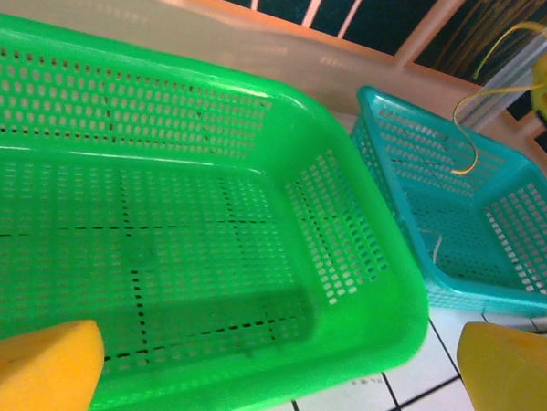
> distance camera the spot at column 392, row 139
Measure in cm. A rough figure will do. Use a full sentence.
The distance between the lens and the spot at column 392, row 139 is 47 centimetres.
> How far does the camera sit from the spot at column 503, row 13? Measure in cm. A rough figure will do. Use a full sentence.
The z-distance from the camera to the spot at column 503, row 13 is 52 centimetres.
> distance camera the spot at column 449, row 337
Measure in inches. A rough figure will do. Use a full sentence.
The distance from the camera to the spot at column 449, row 337 is 16 inches.
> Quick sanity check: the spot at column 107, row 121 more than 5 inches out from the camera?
Yes.
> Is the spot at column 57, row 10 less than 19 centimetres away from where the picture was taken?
No.
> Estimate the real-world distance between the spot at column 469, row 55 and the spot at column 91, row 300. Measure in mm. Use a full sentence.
The 3D distance between the spot at column 469, row 55 and the spot at column 91, row 300 comes to 625 millimetres.
